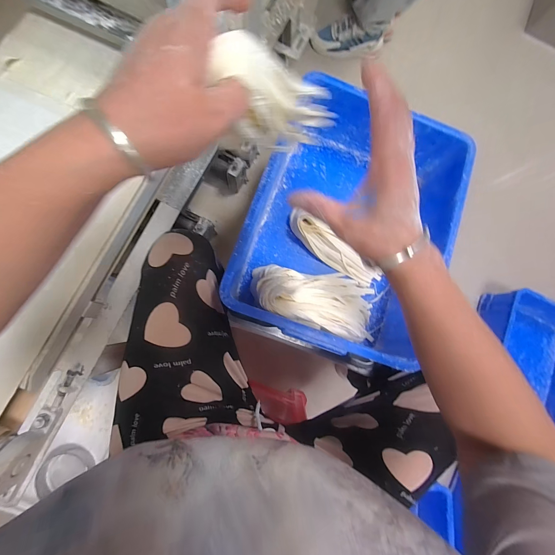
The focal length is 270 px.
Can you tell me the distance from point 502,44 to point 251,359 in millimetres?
1815

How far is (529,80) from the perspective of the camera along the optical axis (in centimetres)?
132.9

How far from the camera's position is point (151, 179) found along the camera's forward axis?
0.470 meters

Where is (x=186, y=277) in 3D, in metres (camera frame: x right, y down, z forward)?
(-0.133, 0.000, 0.401)

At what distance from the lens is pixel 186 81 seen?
14.9 cm

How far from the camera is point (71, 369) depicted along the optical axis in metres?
0.455

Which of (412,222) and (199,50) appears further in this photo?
(412,222)

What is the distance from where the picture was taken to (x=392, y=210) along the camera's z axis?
0.708 feet

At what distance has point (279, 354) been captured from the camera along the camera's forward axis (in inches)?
34.18

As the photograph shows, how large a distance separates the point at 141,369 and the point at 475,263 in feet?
3.653

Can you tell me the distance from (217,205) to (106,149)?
2.531 feet

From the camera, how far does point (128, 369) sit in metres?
0.389

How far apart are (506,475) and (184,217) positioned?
2.606ft

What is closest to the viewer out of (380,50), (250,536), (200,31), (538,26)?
(200,31)

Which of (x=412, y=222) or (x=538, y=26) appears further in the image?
(x=538, y=26)

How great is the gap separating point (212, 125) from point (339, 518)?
0.273 meters

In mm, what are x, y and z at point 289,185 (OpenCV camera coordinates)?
(26, -191, 566)

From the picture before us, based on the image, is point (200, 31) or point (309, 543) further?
point (309, 543)

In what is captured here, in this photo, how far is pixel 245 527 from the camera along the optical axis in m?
0.182

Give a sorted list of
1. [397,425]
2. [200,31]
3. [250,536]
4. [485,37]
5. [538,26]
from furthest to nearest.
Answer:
[485,37] → [538,26] → [397,425] → [250,536] → [200,31]

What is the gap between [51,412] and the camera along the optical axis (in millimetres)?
432

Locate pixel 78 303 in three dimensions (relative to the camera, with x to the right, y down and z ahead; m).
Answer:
(-0.306, 0.039, 0.421)

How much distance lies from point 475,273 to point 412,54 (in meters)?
0.903
